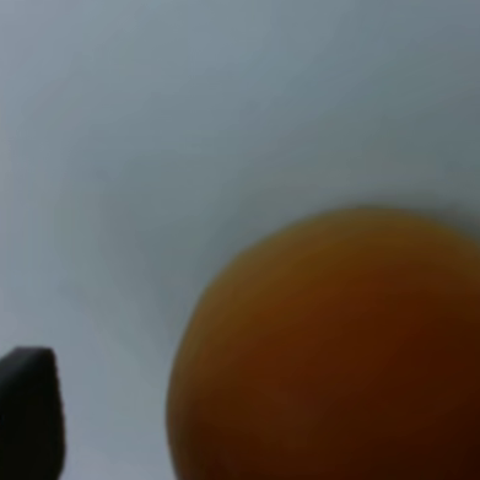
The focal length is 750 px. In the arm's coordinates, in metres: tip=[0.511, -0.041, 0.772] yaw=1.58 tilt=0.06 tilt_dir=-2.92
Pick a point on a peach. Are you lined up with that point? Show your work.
Peach: pixel (365, 349)
Going straight down, the gripper lands at: (335, 369)
Gap right in the picture ≈ 0.005 m
Gap up in the picture ≈ 0.002 m
Picture right, in the arm's axes = (cos(yaw), sin(yaw)) = (cos(1.58), sin(1.58)) = (-0.009, 1.000)
Picture up, in the arm's axes = (-sin(yaw), cos(yaw)) = (-1.000, -0.009)
Move = gap right · picture right + gap up · picture up = 0.005 · (-0.009, 1.000) + 0.002 · (-1.000, -0.009) = (-0.002, 0.005) m
Goal = tip + move = (0.511, -0.041) + (-0.002, 0.005) = (0.509, -0.036) m
Distance to move = √((-0.002)² + 0.005²) = 0.005 m
Lined up (within 0.02 m)? 0.005 < 0.02, so yes
